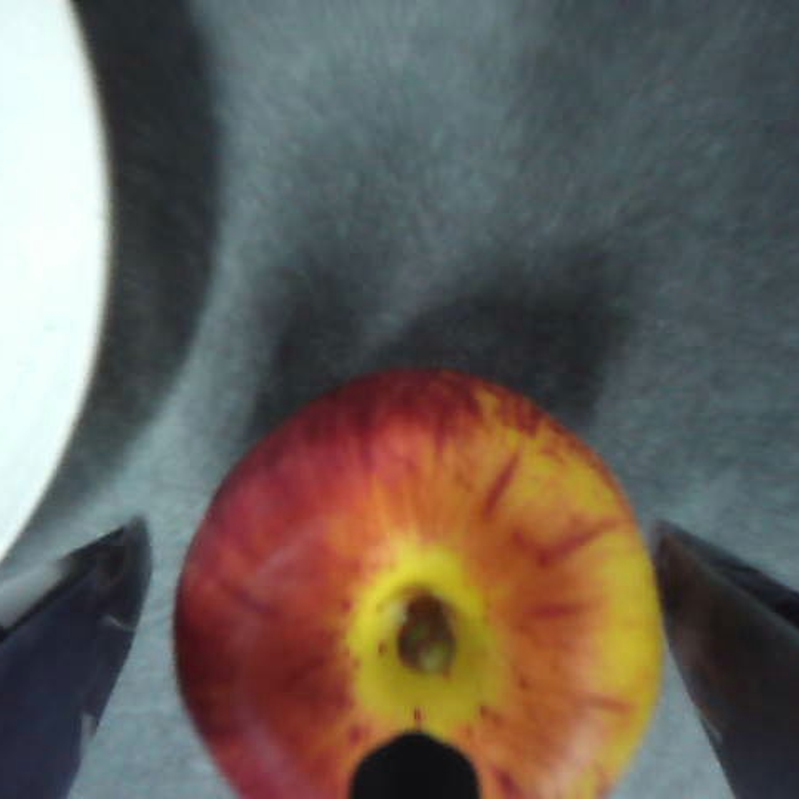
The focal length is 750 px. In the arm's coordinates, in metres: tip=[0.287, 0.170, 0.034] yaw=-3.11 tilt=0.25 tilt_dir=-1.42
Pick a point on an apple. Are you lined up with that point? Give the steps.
Apple: pixel (420, 561)
Spot straight below the gripper: (402, 542)
Error right in the picture ≈ 0.003 m
Error up in the picture ≈ 0.009 m, ignoring height (the point only appears below the landing spot because of the viewpoint)
Picture right, in the arm's axes = (cos(yaw), sin(yaw)) = (cos(-3.11), sin(-3.11)) = (-1.000, -0.032)
Picture up, in the arm's axes = (-sin(yaw), cos(yaw)) = (0.032, -1.000)
Move = error right · picture right + error up · picture up = 0.003 · (-1.000, -0.032) + 0.009 · (0.032, -1.000) = (-0.003, -0.009) m
Target = tip + move = (0.287, 0.170) + (-0.003, -0.009) = (0.284, 0.161) m
Distance to move = √((-0.003)² + (-0.009)²) = 0.009 m
Lined up (within 0.02 m)? 0.009 < 0.02, so yes
